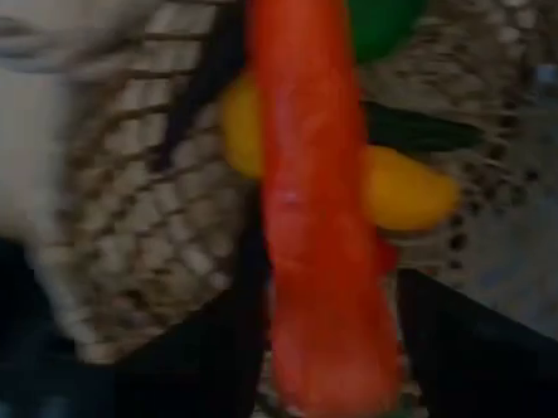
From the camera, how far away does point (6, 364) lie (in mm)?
304

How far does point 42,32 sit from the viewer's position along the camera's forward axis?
0.942 feet

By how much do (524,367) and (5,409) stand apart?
63 mm

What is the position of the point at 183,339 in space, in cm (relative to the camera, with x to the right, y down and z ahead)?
(-1.6, 2.1, 6.7)

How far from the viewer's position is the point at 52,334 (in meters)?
0.312

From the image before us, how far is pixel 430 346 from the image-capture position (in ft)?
0.271

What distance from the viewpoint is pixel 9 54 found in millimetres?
287

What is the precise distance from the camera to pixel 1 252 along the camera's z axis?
296 mm

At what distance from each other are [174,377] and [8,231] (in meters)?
0.321

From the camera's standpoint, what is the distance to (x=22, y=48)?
0.287m

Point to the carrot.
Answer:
(315,188)

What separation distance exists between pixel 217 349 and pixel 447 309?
4.5 centimetres

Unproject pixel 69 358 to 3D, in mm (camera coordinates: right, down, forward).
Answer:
(-162, 116, 319)

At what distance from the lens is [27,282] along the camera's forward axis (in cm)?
30.0
